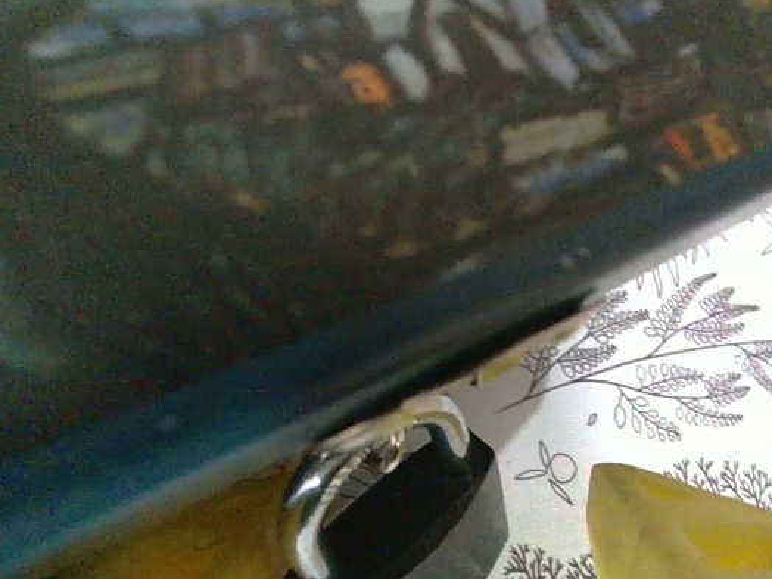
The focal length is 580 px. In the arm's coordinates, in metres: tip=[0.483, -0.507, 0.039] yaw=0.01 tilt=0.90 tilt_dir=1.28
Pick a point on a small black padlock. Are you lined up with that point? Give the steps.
Small black padlock: at (399, 537)
Going straight down, the gripper lands at: (452, 496)
Offset right in the image: about -0.012 m
Offset up in the image: about -0.006 m
Image right, in the arm's axes = (cos(yaw), sin(yaw)) = (cos(0.01), sin(0.01)) = (1.000, 0.010)
Image up, in the arm's axes = (-sin(yaw), cos(yaw)) = (-0.010, 1.000)
Move = offset right * image right + offset up * image up = -0.012 * (1.000, 0.010) + (-0.006) * (-0.010, 1.000) = (-0.012, -0.006) m
Target = tip + move = (0.483, -0.507) + (-0.012, -0.006) = (0.471, -0.513) m
Length of the move = sqrt((-0.012)^2 + (-0.006)^2) = 0.013 m
Lined up (within 0.02 m)? 0.013 < 0.02, so yes
